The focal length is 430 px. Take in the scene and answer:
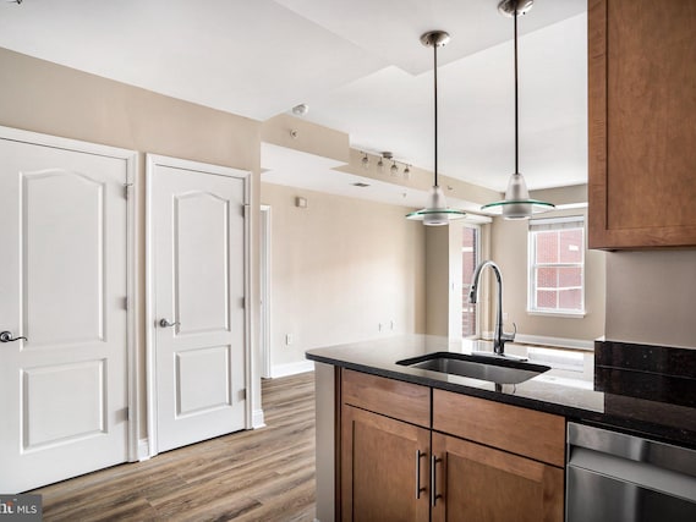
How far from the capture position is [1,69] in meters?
2.44

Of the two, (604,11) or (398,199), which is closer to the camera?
(604,11)

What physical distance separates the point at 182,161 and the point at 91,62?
2.59ft

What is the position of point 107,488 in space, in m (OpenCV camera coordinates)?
(-1.41, 1.33, 2.53)

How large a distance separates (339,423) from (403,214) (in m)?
5.32

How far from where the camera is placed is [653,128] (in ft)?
4.57

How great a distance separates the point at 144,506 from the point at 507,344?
2.11m

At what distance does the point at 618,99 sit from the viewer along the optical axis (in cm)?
146

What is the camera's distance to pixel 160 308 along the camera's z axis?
303 centimetres

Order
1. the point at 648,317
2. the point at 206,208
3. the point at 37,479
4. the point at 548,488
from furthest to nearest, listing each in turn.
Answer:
the point at 206,208, the point at 37,479, the point at 648,317, the point at 548,488

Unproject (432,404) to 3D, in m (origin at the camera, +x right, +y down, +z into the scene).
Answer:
(0.31, 0.52, 1.58)

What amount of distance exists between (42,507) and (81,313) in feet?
3.49

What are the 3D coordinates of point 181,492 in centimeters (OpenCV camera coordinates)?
(-96, 133, 250)

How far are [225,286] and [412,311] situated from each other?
436 cm

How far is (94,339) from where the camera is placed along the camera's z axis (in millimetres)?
2748

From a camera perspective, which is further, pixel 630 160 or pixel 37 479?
pixel 37 479

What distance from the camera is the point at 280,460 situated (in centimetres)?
292

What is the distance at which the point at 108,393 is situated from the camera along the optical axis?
2787 millimetres

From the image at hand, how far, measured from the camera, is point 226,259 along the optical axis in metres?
3.37

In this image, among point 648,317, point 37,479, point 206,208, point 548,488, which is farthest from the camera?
point 206,208

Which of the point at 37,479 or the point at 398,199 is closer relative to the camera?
the point at 37,479

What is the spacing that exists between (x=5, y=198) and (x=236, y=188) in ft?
4.77

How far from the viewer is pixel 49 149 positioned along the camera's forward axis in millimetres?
2576
